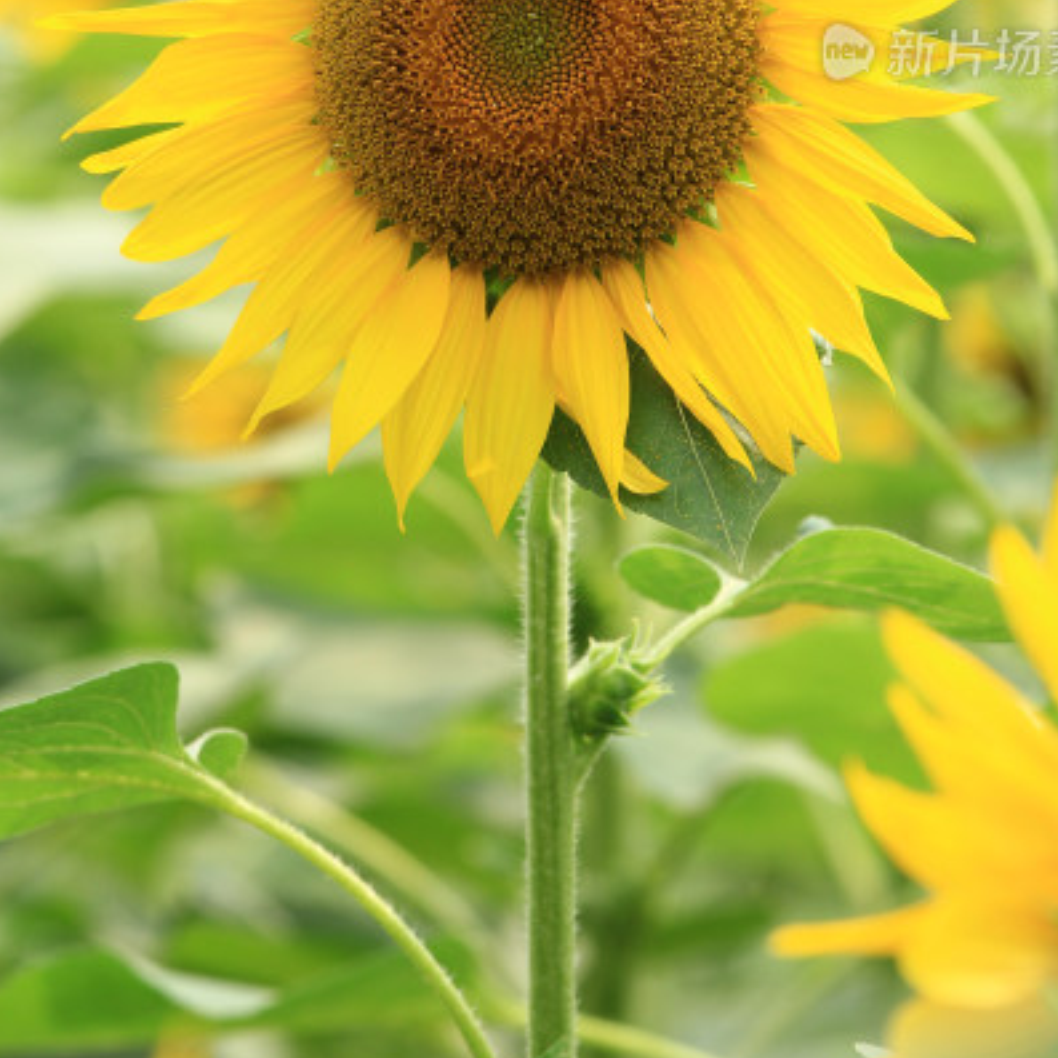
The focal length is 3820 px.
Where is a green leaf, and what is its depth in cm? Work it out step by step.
Location: (878, 582)
Edge pixels: (768, 568), (998, 600)
Span in the image = sqrt((998 - 768)^2 + (600 - 568)^2) = 232 px
True span ≈ 5.3 cm
Distance = focal length * true span / span in the image = 3820 * 5.3 / 232 = 87.3 cm
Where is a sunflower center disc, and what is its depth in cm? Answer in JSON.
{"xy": [534, 46], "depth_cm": 89.2}
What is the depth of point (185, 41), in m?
0.894
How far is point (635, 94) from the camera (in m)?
0.881
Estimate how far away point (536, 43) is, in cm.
89.2
